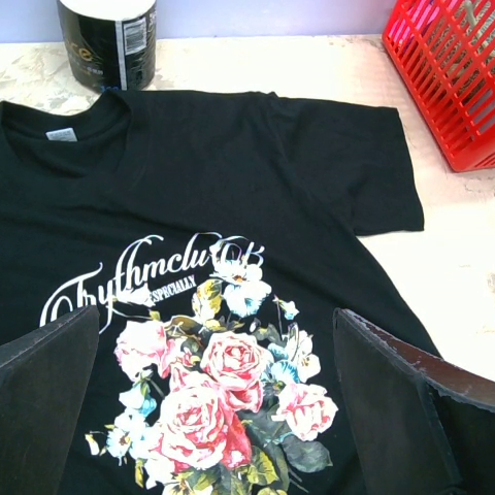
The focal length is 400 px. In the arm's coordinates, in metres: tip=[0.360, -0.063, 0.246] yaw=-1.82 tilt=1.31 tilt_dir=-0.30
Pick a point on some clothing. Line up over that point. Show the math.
Clothing: at (203, 216)
Going straight down, the gripper lands at: (177, 393)
Gap right in the image ≈ 0.016 m
Gap up in the image ≈ 0.175 m
Image right, in the arm's axes = (cos(yaw), sin(yaw)) = (cos(-1.82), sin(-1.82)) = (-0.247, -0.969)
Image up, in the arm's axes = (-sin(yaw), cos(yaw)) = (0.969, -0.247)
Move = gap right × image right + gap up × image up = 0.016 × (-0.247, -0.969) + 0.175 × (0.969, -0.247) = (0.166, -0.059) m
Goal = tip + move = (0.360, -0.063) + (0.166, -0.059) = (0.526, -0.122) m
Distance to move = √(0.166² + (-0.059)²) = 0.176 m
Already lined up (within 0.02 m)? 0.176 ≥ 0.02, so no
